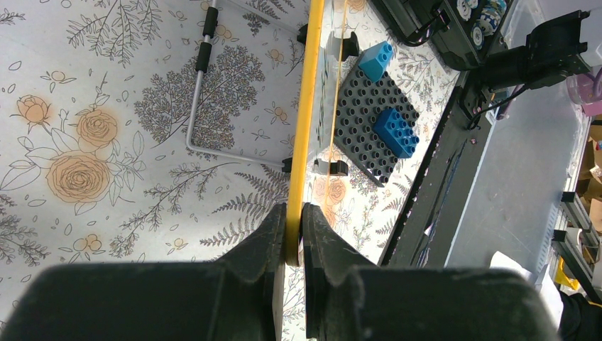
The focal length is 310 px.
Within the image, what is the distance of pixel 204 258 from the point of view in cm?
28.4

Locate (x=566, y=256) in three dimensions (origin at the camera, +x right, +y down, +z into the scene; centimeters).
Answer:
(67.0, 21.1, 76.7)

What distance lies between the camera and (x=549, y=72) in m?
0.444

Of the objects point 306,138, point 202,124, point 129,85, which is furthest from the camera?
point 202,124

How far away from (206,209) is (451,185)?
0.398 m

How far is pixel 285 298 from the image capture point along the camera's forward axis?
1.091ft

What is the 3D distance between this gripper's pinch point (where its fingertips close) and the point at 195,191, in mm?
162

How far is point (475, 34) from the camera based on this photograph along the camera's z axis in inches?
17.96

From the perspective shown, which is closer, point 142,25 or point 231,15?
point 142,25

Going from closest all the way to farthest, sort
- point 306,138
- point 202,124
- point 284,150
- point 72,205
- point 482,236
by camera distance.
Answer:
point 306,138, point 72,205, point 202,124, point 284,150, point 482,236

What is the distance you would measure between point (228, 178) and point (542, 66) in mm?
480

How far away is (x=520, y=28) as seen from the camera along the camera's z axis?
25.33 inches

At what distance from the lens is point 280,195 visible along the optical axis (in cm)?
32.8

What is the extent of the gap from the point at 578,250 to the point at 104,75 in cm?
104.8

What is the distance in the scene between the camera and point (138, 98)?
254 mm

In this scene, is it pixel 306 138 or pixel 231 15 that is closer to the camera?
pixel 306 138

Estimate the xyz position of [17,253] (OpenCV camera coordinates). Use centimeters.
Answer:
(-20.1, 5.6, 21.3)

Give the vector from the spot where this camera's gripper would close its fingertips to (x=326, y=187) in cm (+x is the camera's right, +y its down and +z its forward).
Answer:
(3.0, -0.3, 20.6)

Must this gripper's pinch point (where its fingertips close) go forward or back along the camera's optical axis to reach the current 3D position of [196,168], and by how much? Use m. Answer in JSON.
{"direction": "forward", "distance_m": 0.131}

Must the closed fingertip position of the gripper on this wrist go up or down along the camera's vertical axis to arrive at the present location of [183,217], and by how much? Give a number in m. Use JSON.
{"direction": "down", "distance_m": 0.021}

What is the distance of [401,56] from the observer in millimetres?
437

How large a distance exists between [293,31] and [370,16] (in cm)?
13.0

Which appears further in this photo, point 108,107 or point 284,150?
point 284,150

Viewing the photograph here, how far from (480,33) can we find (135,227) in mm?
532

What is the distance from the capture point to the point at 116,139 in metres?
0.246

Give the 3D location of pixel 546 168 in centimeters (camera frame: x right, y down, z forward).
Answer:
(58.7, -1.4, 72.4)

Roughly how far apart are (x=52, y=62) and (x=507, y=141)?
71.7cm
